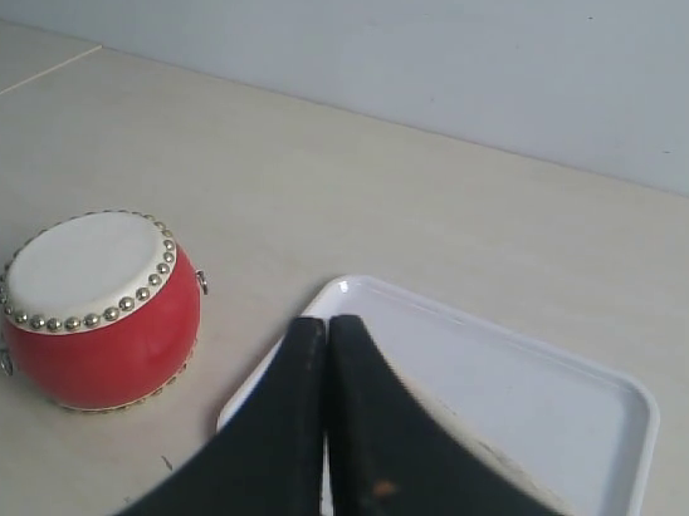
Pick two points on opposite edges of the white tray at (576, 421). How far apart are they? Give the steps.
True size ≈ 23.7 cm
Edge pixels: (377, 280), (646, 476)
Size in the image = √((646 − 377)² + (476 − 280)²) = 333 px
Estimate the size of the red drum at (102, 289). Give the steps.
True size ≈ 14.2 cm
Edge pixels: (99, 214), (107, 408)
Size in the image = √((107 − 99)² + (408 − 214)²) = 194 px
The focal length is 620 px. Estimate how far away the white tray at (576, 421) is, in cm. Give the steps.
Distance from the camera = focal length × true size ÷ size in the image = 620 × 23.7 ÷ 333 = 44.1 cm
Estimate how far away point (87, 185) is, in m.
0.702
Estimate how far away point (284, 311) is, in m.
0.527
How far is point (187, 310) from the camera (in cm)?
45.5
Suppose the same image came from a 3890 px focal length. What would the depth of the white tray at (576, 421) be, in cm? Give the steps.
Distance from the camera = focal length × true size ÷ size in the image = 3890 × 23.7 ÷ 333 = 276.9 cm
